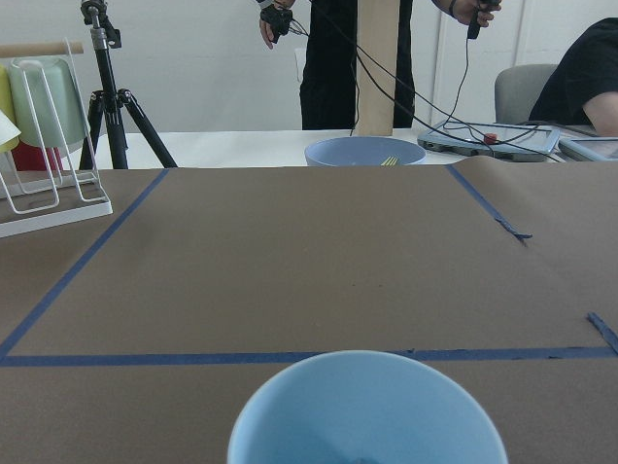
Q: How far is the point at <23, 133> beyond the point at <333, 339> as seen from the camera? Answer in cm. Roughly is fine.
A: about 17 cm
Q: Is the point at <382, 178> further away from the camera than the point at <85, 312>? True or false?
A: true
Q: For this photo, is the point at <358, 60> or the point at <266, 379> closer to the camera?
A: the point at <266, 379>
